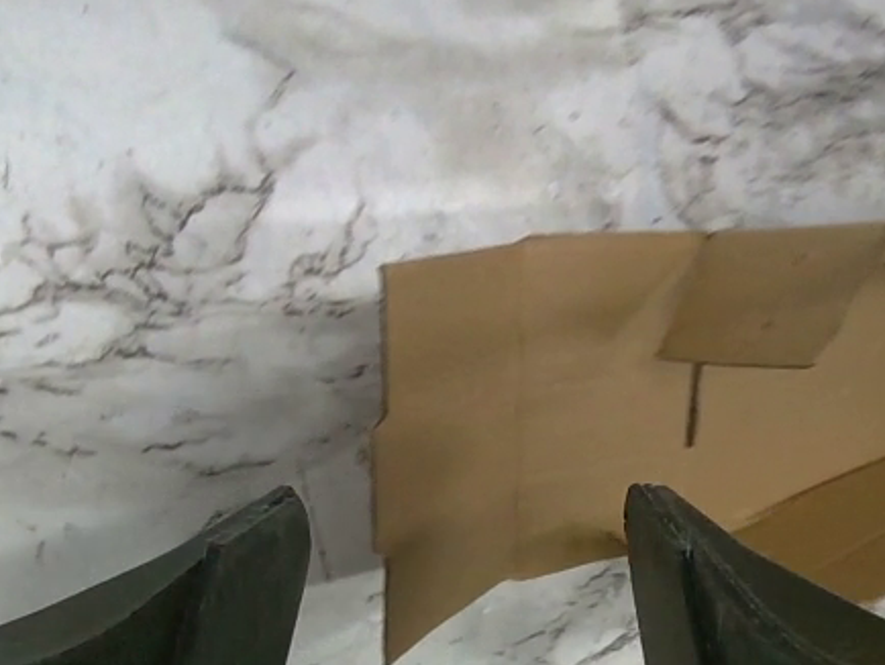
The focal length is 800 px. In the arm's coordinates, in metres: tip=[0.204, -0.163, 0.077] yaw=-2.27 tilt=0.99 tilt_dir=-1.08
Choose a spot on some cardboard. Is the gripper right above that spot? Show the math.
Cardboard: pixel (861, 392)
Going straight down, the gripper lands at: (427, 493)
Offset right in the picture ~ 0.183 m
Offset up in the picture ~ 0.023 m
Picture right, in the arm's axes = (cos(yaw), sin(yaw)) = (cos(-2.27), sin(-2.27)) = (-0.644, -0.765)
Picture up, in the arm's axes = (-sin(yaw), cos(yaw)) = (0.765, -0.644)
Move = offset right * picture right + offset up * picture up = 0.183 * (-0.644, -0.765) + 0.023 * (0.765, -0.644) = (-0.100, -0.155) m
Goal = tip + move = (0.204, -0.163) + (-0.100, -0.155) = (0.104, -0.318) m
Distance to move = sqrt((-0.100)**2 + (-0.155)**2) = 0.184 m
Lined up (within 0.02 m)? 0.184 >= 0.02, so no
